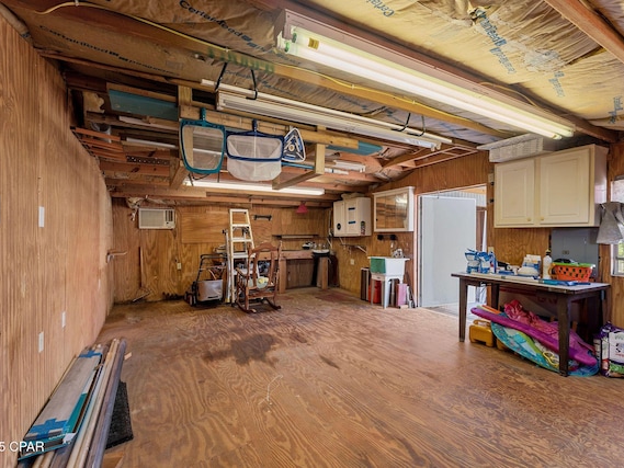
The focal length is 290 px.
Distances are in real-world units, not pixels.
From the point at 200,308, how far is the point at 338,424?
4049 millimetres

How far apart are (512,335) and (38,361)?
12.9 feet

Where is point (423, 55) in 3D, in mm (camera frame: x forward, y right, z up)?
(1628, 630, 1006)

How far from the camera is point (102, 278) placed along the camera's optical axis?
14.0 feet

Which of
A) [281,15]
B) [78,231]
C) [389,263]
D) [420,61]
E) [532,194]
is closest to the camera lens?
[281,15]

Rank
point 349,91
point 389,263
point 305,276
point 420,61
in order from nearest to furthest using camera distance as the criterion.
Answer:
point 420,61 → point 349,91 → point 389,263 → point 305,276

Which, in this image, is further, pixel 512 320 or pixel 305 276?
pixel 305 276

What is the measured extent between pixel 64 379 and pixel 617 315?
194 inches

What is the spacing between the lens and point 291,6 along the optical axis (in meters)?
1.29

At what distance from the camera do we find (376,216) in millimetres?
5994

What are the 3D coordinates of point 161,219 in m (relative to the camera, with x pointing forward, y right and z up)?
(6.16, -3.16, 0.30)

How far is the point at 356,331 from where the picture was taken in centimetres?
392

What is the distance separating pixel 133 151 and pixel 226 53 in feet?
7.70

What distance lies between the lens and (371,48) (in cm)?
143

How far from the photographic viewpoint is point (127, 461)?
1672 mm

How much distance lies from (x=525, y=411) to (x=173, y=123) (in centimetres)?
357

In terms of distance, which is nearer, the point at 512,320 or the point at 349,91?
the point at 349,91

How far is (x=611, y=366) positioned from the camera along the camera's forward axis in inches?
101

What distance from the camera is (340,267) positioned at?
7253 mm

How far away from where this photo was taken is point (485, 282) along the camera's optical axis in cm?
336

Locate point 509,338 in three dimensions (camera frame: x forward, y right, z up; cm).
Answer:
(306, 210, -111)

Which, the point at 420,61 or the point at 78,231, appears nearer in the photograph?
the point at 420,61

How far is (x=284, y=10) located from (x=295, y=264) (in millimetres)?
6490
